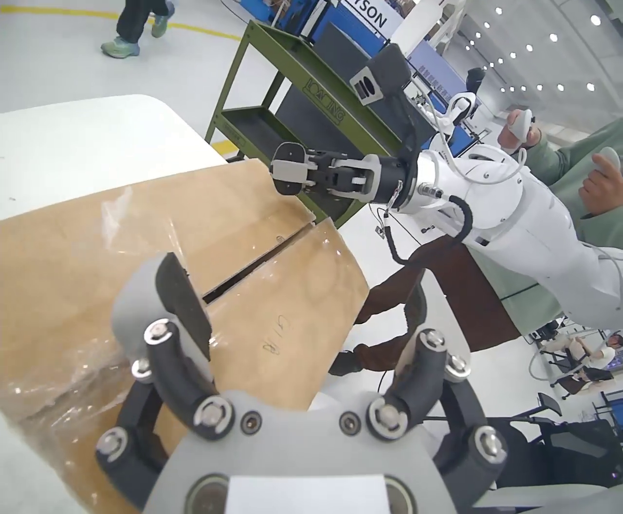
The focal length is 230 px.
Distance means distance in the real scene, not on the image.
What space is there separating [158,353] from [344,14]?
21.035 feet

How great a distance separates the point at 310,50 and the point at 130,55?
1.500 meters

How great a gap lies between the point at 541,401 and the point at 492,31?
673.1 cm

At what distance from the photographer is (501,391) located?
211.8 cm

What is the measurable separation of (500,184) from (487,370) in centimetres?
274.9

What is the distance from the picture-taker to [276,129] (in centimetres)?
114.9

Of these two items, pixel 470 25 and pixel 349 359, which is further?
pixel 470 25

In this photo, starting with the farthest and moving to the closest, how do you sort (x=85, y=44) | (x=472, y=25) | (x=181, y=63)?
(x=472, y=25) > (x=181, y=63) > (x=85, y=44)

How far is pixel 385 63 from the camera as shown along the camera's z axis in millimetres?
192

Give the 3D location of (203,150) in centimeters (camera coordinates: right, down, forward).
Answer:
(-22.4, -24.6, 51.3)

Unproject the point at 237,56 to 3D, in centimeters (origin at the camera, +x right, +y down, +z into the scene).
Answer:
(-21.9, -67.4, 73.3)

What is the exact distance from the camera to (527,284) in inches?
22.43

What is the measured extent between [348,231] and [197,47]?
2283 mm

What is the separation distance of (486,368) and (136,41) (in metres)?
3.985

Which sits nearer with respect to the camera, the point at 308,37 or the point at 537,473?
the point at 537,473

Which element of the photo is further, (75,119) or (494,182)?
(75,119)

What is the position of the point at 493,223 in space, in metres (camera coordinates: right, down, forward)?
(0.231, -0.045, 0.273)

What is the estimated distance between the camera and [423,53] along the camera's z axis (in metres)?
4.199

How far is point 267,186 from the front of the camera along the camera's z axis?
31.9 centimetres

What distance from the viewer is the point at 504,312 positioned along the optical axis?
0.625 metres

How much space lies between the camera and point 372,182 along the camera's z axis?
250mm

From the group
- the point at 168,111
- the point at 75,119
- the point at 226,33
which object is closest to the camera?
the point at 75,119

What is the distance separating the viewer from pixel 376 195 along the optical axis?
264mm
